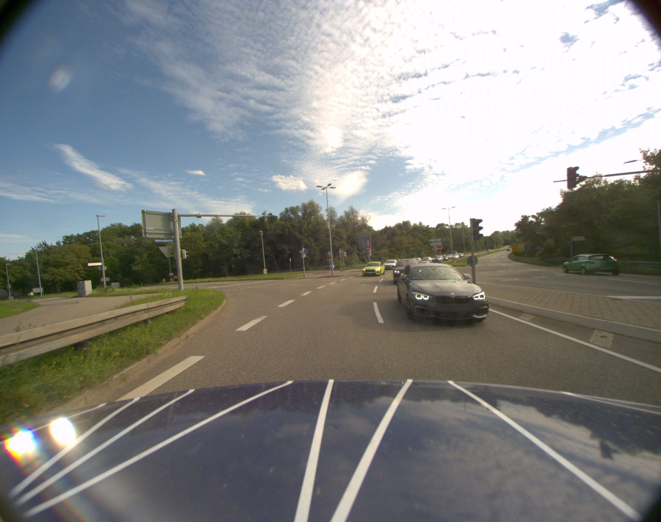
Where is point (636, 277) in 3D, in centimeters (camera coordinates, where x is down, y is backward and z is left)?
(87, -1391, -1823)

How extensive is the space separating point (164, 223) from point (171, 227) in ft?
1.40

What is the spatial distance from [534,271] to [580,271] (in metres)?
4.67

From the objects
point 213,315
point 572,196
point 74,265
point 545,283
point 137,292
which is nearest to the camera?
point 213,315

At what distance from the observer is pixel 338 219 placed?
215ft

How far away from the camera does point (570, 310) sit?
628 centimetres

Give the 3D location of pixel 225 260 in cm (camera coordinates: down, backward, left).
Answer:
(-70, -5626, 2575)

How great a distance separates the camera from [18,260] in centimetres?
7024

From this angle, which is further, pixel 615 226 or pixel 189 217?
pixel 615 226

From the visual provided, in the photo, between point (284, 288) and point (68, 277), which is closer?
point (284, 288)

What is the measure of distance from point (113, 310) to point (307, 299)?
25.2 ft

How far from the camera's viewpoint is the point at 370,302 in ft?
30.3

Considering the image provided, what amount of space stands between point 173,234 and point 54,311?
6.78 metres

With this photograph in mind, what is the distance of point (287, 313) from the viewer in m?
7.64

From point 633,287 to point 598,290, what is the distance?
1.78 metres

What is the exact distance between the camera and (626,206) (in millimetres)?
21343

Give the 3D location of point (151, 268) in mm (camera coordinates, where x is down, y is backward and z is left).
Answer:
(1198, -57605, 44827)

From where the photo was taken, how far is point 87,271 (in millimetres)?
78083

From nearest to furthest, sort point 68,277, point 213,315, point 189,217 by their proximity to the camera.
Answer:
point 213,315 → point 189,217 → point 68,277

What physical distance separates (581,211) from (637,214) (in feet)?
27.0

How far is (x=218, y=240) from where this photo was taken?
147 ft

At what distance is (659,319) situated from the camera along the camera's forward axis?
16.9 ft

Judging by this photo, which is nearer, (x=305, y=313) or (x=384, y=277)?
(x=305, y=313)
